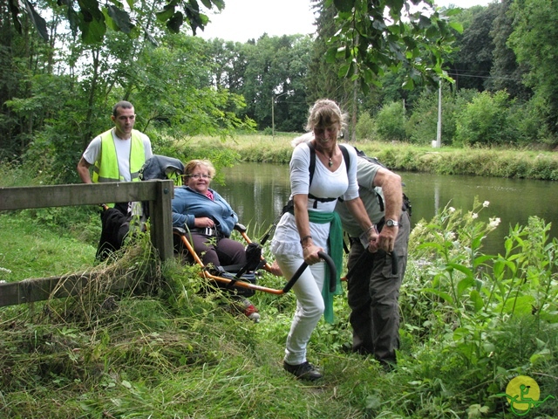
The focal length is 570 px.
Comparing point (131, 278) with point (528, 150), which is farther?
point (528, 150)

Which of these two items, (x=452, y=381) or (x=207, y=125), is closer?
(x=452, y=381)

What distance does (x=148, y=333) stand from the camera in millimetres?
3408

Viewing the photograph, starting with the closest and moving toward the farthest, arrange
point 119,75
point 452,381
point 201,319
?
1. point 452,381
2. point 201,319
3. point 119,75

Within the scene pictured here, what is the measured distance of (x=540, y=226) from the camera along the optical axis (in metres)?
3.54

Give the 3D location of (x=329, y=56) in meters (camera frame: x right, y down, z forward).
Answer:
(0.33, -1.00, 3.73)

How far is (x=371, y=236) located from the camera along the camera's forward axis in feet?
12.7

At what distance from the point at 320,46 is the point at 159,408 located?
4616cm

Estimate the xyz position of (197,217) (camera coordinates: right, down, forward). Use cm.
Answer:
(-72, 7, 505)

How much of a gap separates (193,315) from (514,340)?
1905 millimetres

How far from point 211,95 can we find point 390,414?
9.21 meters

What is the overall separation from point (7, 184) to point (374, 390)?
26.5 feet

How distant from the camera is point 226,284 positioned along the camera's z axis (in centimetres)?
441

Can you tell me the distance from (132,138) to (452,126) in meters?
43.0

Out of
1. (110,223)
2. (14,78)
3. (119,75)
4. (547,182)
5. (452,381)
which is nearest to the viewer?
(452,381)

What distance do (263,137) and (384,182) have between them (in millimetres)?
43165

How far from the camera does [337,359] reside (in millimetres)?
4086

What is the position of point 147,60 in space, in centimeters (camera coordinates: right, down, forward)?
(-234, -265, 1012)

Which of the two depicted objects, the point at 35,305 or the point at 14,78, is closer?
the point at 35,305

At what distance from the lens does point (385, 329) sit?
390cm

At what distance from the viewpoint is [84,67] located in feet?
34.2

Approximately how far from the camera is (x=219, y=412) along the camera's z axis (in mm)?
2797

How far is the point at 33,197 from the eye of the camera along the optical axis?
328 centimetres
